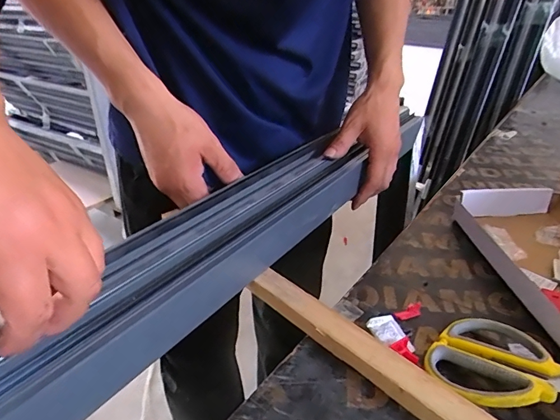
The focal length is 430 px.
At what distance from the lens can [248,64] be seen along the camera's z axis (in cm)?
46.5

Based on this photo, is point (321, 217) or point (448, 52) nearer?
point (321, 217)

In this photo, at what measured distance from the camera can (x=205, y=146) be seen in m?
0.442

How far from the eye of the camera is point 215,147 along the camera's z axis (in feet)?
1.474

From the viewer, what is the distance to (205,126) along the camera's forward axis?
44.5 centimetres

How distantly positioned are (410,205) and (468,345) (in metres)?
0.501

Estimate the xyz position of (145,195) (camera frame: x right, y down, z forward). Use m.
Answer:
(-0.165, -0.018, 0.538)

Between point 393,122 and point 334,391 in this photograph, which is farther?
point 393,122

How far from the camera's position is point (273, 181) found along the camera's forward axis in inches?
18.29

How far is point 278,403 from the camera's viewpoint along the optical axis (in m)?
0.302

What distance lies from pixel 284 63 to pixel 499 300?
338 millimetres

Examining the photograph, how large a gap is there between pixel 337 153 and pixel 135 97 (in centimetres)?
24.6

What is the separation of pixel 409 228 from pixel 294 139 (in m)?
0.187

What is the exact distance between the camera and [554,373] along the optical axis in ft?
0.935

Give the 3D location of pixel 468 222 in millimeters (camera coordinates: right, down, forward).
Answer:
(223, 15, 489)

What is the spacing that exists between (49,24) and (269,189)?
256 millimetres

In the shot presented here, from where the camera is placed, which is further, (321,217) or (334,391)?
(321,217)

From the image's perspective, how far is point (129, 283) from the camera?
0.317 meters

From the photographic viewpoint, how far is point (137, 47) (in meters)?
0.440

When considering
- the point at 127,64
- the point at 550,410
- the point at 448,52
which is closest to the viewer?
the point at 550,410

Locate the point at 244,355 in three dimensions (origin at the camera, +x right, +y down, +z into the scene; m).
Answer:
(-0.090, 0.373, 1.101)

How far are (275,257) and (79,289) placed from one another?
21.6 centimetres

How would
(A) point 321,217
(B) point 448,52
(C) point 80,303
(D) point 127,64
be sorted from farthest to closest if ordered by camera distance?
(B) point 448,52 > (A) point 321,217 > (D) point 127,64 > (C) point 80,303
